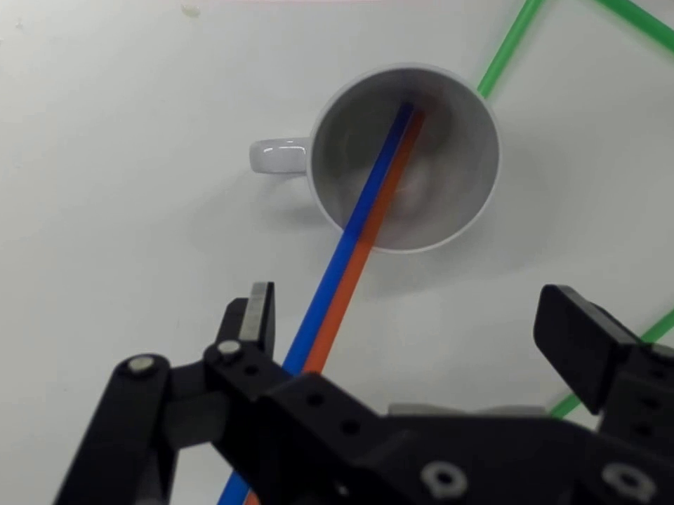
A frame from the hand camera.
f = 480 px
Tell me how far into the scene pixel 541,23 sits, measured from the camera. (in mm) A rough figure will do. Say it as you would aloud.
Three hundred two millimetres
Say how much deeper pixel 151,116 sits than pixel 440,478. (in mm) A rough figure will do. Say it as you would aloud.
Two hundred forty-seven millimetres
Camera-to-pixel 488,419 range (mm)? A rough figure will do. Say it as you would aloud.
Ninety millimetres
Not the pixel distance, the real one: how far is pixel 440,478 from pixel 194,283 (mm)? A rough figure will do. Say it as you would aloud.
Three hundred five millimetres
What's the range from the camera to pixel 420,395 (mm)? A rough figure will do. Say it as you would aloud.
Three hundred seventy-four millimetres
Distance from camera to pixel 194,283: does it exceed 700 millimetres? Write 1 for yes and 0 for no.
0
How far does pixel 151,116 sit from pixel 420,395 (mm)? A rough figure will do. Say it as you would aloud.
Two hundred eighty-four millimetres
